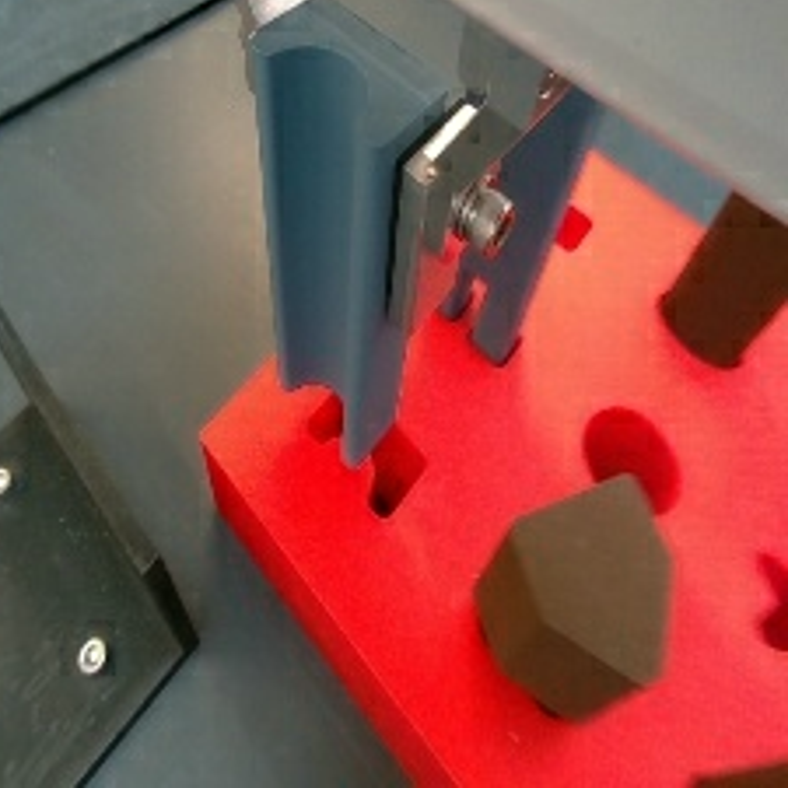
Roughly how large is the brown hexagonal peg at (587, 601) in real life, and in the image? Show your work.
Actual span ~ 5.0 cm
Edge pixels: (492, 643), (669, 567)
Span in the image = sqrt((669 - 492)**2 + (643 - 567)**2) = 193 px
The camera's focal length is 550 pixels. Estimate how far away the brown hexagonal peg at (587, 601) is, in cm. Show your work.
Depth = focal length * actual span / span in the image = 550 * 5.0 / 193 = 14.2 cm
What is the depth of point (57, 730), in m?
0.199
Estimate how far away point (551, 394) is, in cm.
22.1
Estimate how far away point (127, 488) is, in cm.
24.9
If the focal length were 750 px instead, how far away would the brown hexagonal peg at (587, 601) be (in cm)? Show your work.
Depth = focal length * actual span / span in the image = 750 * 5.0 / 193 = 19.4 cm
